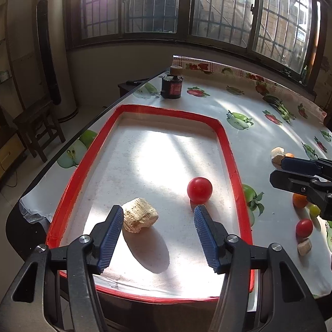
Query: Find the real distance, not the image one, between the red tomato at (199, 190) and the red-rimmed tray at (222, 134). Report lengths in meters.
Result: 0.144m
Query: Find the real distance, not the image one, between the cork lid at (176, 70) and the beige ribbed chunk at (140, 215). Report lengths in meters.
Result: 0.368m
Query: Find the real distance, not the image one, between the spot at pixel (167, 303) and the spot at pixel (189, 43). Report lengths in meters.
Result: 1.539m
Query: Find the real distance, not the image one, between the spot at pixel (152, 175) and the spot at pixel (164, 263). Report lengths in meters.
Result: 0.118m
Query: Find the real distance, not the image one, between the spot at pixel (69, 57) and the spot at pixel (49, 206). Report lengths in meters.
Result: 2.069m
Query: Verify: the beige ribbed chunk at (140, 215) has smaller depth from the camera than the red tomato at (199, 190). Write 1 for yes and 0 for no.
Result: 1
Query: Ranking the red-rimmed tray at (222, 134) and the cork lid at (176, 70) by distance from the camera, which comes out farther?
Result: the cork lid
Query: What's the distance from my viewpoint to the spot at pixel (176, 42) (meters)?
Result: 1.082m
